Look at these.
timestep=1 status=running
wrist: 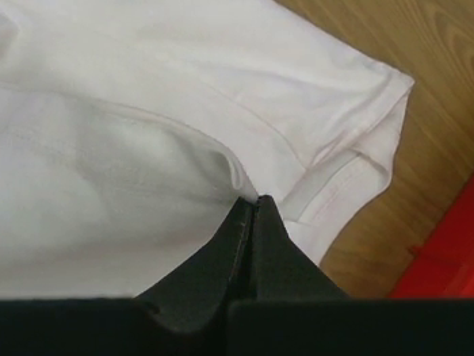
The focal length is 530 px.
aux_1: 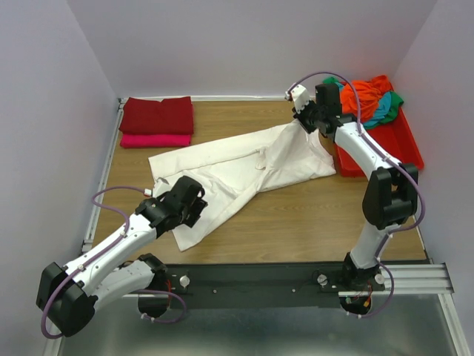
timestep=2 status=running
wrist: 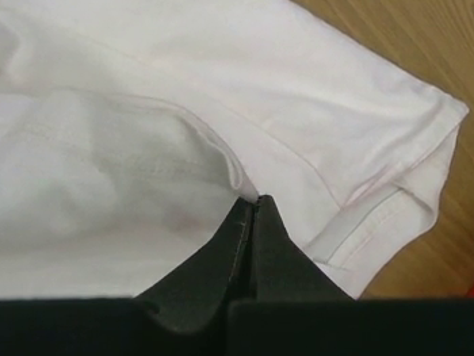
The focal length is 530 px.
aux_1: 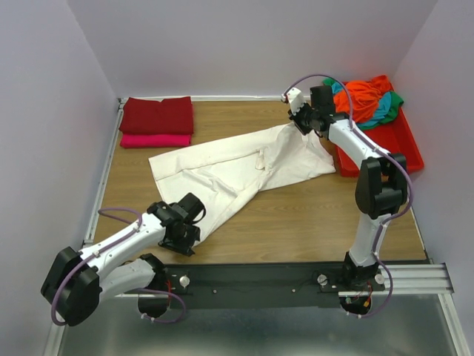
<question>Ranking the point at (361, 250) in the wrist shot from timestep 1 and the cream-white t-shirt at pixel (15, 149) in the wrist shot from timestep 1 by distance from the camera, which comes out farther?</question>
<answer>point at (361, 250) in the wrist shot from timestep 1</answer>
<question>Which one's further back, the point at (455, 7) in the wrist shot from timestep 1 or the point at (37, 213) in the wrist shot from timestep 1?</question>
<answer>point at (455, 7) in the wrist shot from timestep 1</answer>
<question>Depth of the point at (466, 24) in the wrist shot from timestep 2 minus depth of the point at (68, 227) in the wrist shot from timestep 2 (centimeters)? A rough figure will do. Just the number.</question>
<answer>5</answer>
